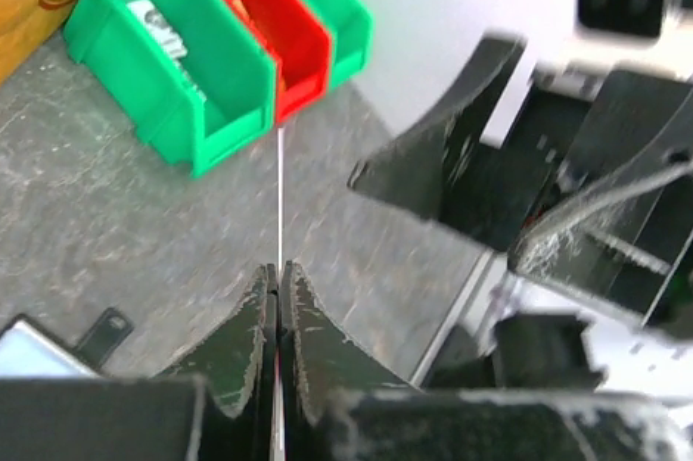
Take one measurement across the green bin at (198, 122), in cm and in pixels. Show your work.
Actual size ≈ 13.2 cm
Opposite edges: (114, 97), (225, 5)
Apparent size = sqrt((225 - 114)^2 + (97 - 5)^2) = 144 px
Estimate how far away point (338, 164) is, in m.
0.654
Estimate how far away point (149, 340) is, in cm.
40.5
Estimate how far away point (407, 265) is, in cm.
64.1
